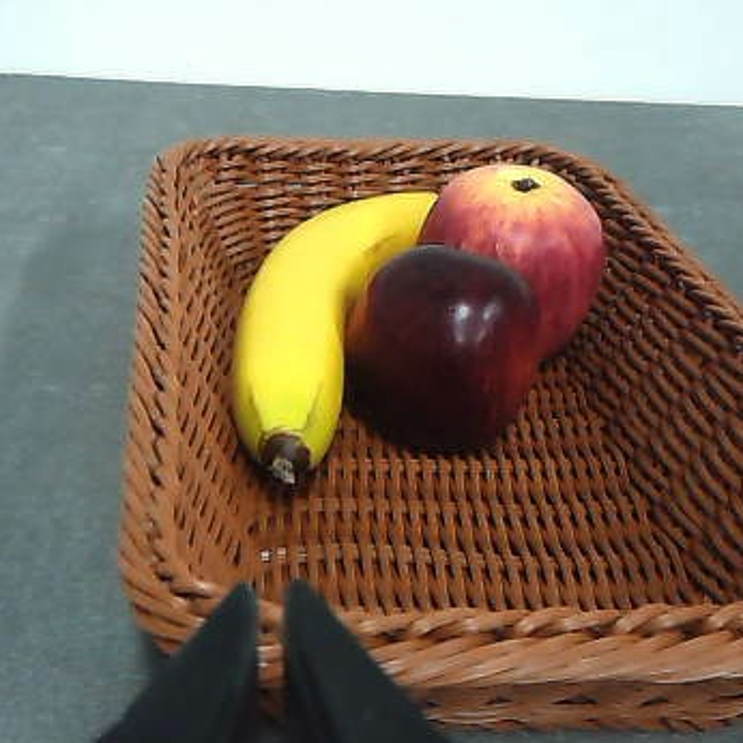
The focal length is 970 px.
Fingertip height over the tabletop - 5 inches
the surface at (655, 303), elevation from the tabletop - 2 inches
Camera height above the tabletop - 8 inches
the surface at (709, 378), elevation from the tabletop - 2 inches
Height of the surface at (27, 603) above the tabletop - 0 inches
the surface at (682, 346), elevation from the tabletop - 2 inches
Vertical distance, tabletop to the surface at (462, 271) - 3 inches
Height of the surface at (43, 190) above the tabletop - 0 inches
